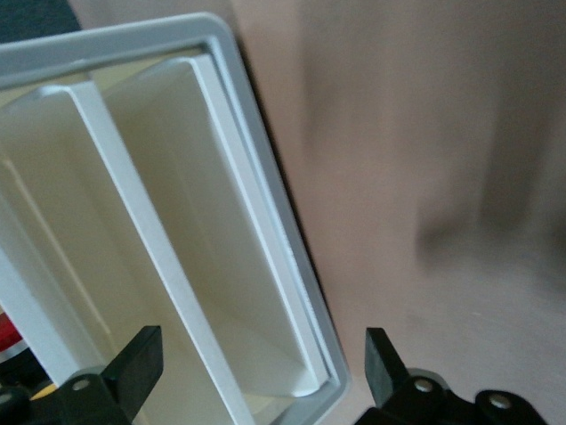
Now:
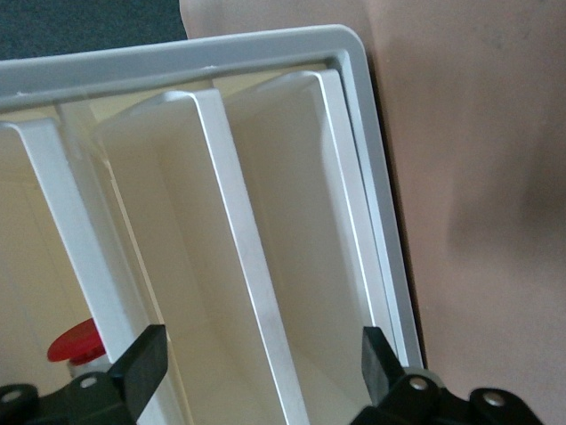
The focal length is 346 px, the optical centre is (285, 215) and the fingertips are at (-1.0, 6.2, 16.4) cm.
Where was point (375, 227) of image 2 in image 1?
[268, 201]
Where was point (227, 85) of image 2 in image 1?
[108, 76]
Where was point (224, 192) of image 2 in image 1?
[121, 186]
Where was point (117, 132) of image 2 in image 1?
[4, 130]
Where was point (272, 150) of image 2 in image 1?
[176, 135]
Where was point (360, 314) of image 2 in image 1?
[271, 282]
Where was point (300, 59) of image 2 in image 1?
[173, 46]
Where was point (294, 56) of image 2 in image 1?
[165, 45]
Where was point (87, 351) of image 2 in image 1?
[4, 337]
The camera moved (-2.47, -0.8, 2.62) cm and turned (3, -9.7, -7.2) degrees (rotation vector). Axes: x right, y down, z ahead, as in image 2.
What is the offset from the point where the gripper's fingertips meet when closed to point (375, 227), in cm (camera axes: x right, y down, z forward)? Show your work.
Match in image 1: (268, 201)
Lens distortion: small
Corrected for the turn = (268, 201) rotated by (-3, 9.7, 7.2) degrees = (327, 221)
Disparity in x = 327 - 375 = -48 px
Pixels from centre = 327 - 285 = 42 px
Depth = (focal length * move right - pixels from centre * move ahead) / disparity = (346 * (-2.47) - 42 * 2.62) / (-48) = (-854.62 - 110.04) / (-48) = -964.66 / (-48) = 20.1 cm
Right of the camera = (x - centre x) * depth / focal length = (375 - 285) * 20.1 / 346 = 5.2 cm
Down from the camera = (y - centre y) * depth / focal length = (227 - 215) * 20.1 / 346 = 0.7 cm
Offset = (right, down, depth) - fingertips = (5.2, 0.7, 20.1) - (-1.0, 6.2, 16.4) = (6.2, -5.5, 3.7) cm
Would closing now pinch that exact spot? no
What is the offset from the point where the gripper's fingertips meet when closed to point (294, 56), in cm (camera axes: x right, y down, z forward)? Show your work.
Match in image 1: (165, 45)
Lens distortion: small
Corrected for the turn = (165, 45) rotated by (-3, 9.7, 7.2) degrees = (249, 63)
Disparity in x = 249 - 294 = -45 px
Pixels from centre = 249 - 285 = -36 px
Depth = (focal length * move right - pixels from centre * move ahead) / disparity = (346 * (-2.47) - (-36) * 2.62) / (-45) = (-854.62 - (-94.32)) / (-45) = -760.3 / (-45) = 16.9 cm
Right of the camera = (x - centre x) * depth / focal length = (294 - 285) * 16.9 / 346 = 0.4 cm
Down from the camera = (y - centre y) * depth / focal length = (56 - 215) * 16.9 / 346 = -7.8 cm
Offset = (right, down, depth) - fingertips = (0.4, -7.8, 16.9) - (-1.0, 6.2, 16.4) = (1.4, -14.0, 0.5) cm
Would closing now pinch that exact spot? no
